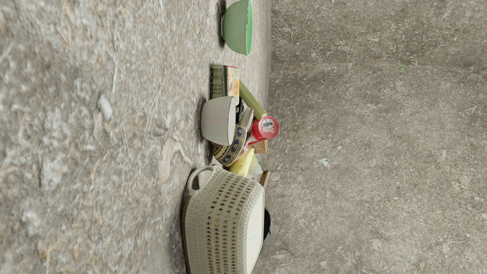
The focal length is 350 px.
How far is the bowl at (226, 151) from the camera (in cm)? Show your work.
Opposite edges: (212, 155), (246, 130)
True span ≈ 10.8 cm
Span in the image = √((246 - 212)² + (155 - 130)²) = 42 px
Depth = focal length × true span / span in the image = 350 × 10.8 / 42 = 90.0 cm
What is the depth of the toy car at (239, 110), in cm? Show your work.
Opposite edges: (239, 97), (238, 123)
True span ≈ 9.8 cm
Span in the image = √((239 - 238)² + (123 - 97)²) = 26 px
Depth = focal length × true span / span in the image = 350 × 9.8 / 26 = 131.9 cm
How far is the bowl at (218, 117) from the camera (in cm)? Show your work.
Opposite edges: (221, 96), (221, 145)
True span ≈ 11.2 cm
Span in the image = 145 - 96 = 49 px
Depth = focal length × true span / span in the image = 350 × 11.2 / 49 = 80.0 cm
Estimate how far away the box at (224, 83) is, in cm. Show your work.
Opposite edges: (236, 67), (236, 105)
True span ≈ 10.5 cm
Span in the image = 105 - 67 = 38 px
Depth = focal length × true span / span in the image = 350 × 10.5 / 38 = 96.7 cm
